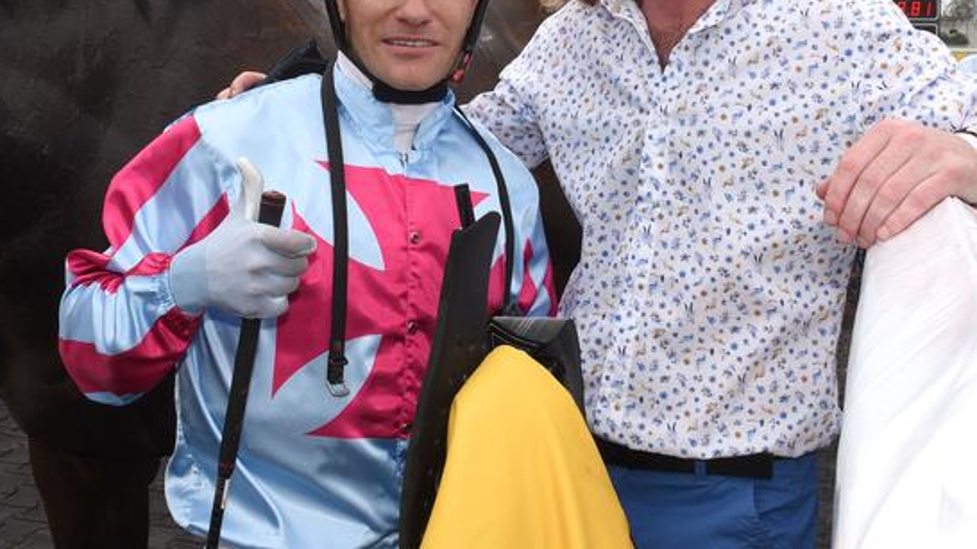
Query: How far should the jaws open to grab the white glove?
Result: That'd be about 0.10 meters.
